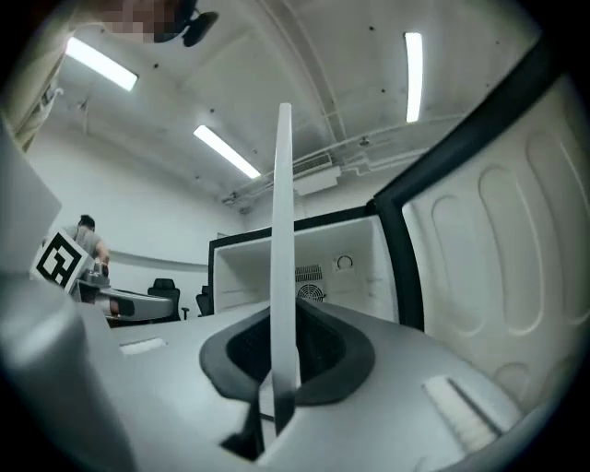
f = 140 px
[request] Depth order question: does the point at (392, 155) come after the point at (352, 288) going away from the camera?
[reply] Yes.
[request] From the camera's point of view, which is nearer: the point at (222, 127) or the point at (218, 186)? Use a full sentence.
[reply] Of the point at (222, 127) and the point at (218, 186), the lower depth value goes to the point at (222, 127).
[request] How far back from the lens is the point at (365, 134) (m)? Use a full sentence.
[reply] The camera sees the point at (365, 134) at a depth of 1.72 m.
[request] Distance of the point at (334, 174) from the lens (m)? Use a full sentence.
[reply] The camera is separated from the point at (334, 174) by 2.37 m.
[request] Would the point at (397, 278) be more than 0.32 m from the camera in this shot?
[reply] No.
